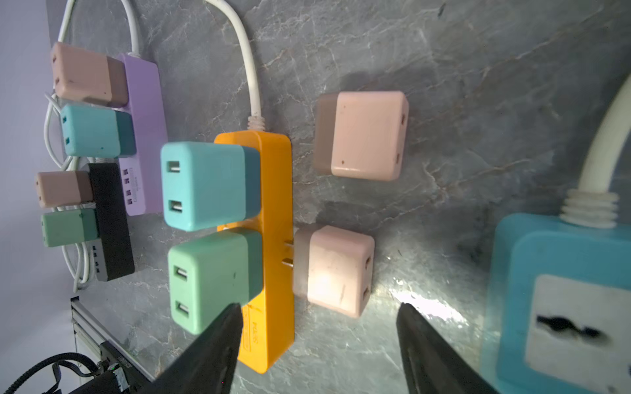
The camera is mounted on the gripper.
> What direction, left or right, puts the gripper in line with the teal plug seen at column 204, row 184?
left
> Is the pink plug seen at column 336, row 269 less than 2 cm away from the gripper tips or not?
no
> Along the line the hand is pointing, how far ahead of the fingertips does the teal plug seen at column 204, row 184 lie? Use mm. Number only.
36
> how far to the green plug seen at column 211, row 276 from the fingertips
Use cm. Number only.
5.7
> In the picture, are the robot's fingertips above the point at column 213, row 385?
yes
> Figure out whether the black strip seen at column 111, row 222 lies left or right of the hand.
left
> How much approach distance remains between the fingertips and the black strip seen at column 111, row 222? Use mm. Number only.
205
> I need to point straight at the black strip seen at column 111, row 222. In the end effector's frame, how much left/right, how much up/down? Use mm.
left 295 / down 94
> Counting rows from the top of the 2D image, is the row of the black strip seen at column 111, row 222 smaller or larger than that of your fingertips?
smaller
